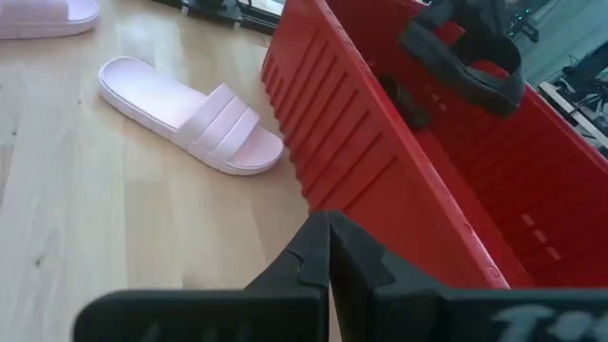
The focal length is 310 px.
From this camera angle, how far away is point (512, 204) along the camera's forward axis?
585 mm

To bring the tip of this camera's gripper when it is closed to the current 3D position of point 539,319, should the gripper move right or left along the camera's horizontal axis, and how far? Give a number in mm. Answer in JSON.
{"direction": "right", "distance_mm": 17}

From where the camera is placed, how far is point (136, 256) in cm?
29.6

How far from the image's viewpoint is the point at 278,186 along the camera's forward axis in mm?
438

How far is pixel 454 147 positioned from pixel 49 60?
0.72 meters

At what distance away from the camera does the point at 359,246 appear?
3.13 inches

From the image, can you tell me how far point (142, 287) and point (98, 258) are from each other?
4.7 centimetres

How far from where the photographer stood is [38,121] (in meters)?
0.33

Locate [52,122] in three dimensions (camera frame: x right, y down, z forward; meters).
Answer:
(-0.277, -0.053, 0.339)

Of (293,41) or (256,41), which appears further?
(256,41)

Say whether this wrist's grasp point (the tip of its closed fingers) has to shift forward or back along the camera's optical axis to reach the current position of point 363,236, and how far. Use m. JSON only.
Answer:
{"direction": "back", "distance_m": 0.027}

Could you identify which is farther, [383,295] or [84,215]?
[84,215]

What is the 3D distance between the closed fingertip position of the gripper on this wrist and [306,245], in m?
0.04

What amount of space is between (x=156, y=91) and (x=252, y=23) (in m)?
0.36

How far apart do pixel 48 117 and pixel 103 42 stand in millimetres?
169

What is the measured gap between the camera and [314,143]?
0.42m

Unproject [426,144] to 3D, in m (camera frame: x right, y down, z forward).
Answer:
(0.275, -0.057, 0.690)

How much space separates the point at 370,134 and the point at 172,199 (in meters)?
0.23

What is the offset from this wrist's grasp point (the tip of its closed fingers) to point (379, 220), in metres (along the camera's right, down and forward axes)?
(0.068, 0.033, 0.208)

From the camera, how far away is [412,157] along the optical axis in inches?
10.15

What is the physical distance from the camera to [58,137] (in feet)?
1.09

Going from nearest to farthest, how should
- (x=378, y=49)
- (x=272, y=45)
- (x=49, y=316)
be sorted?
(x=49, y=316), (x=272, y=45), (x=378, y=49)

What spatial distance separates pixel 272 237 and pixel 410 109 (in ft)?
1.39

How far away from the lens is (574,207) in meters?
0.51

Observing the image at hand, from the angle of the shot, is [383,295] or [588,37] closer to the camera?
[383,295]

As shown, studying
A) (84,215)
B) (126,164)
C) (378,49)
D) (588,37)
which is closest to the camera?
(84,215)

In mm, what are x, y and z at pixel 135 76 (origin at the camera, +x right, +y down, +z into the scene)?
(-215, -120, 393)
